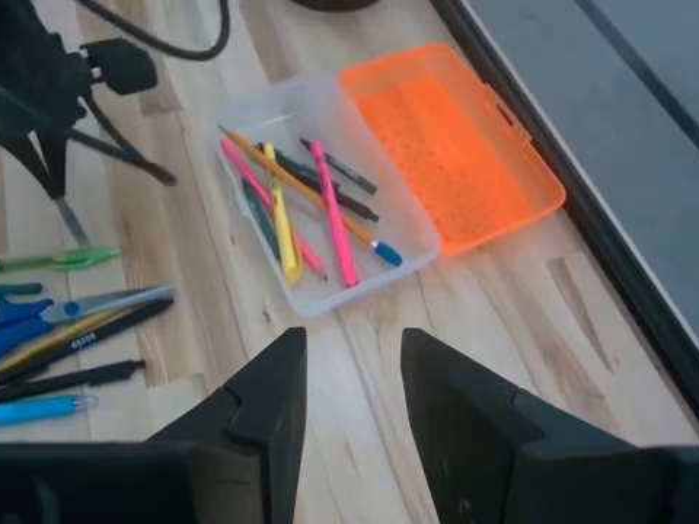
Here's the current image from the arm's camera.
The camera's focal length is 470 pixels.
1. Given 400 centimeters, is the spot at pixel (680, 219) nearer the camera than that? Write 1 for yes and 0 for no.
1
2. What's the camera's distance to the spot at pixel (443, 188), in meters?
0.455 meters
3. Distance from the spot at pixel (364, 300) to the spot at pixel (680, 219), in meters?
1.640 meters
